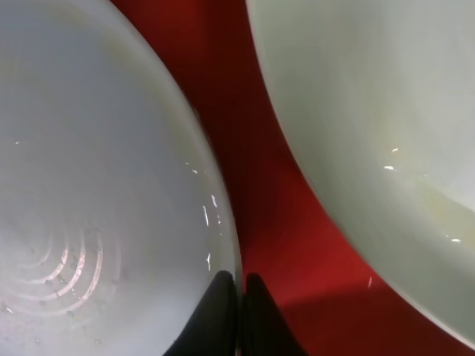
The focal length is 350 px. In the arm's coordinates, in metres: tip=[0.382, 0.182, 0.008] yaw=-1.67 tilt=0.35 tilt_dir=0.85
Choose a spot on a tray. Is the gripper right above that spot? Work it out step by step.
Tray: at (272, 206)
Where the gripper would land: (250, 263)
Offset right in the image ≈ 0.007 m
Offset up in the image ≈ 0.020 m
Image right, in the arm's axes = (cos(yaw), sin(yaw)) = (cos(-1.67), sin(-1.67)) = (-0.099, -0.995)
Image up, in the arm's axes = (-sin(yaw), cos(yaw)) = (0.995, -0.099)
Move = offset right × image right + offset up × image up = 0.007 × (-0.099, -0.995) + 0.020 × (0.995, -0.099) = (0.019, -0.009) m
Target = tip + move = (0.382, 0.182) + (0.019, -0.009) = (0.401, 0.173) m
Length of the move = √(0.019² + (-0.009)²) = 0.021 m
Lined up (within 0.02 m)? 0.021 ≥ 0.02, so no
